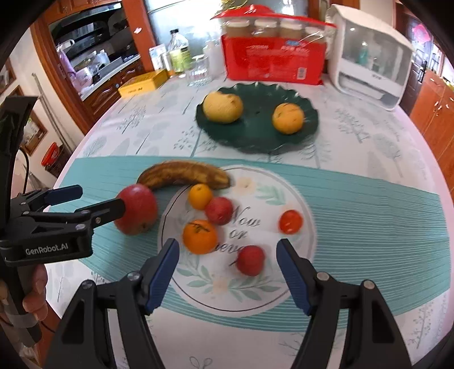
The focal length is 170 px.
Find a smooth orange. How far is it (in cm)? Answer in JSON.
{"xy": [199, 233], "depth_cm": 17.8}
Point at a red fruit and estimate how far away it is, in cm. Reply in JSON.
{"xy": [139, 217], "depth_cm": 18.4}
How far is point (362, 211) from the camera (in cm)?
19.6
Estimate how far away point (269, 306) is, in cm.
15.8
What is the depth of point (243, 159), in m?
0.266
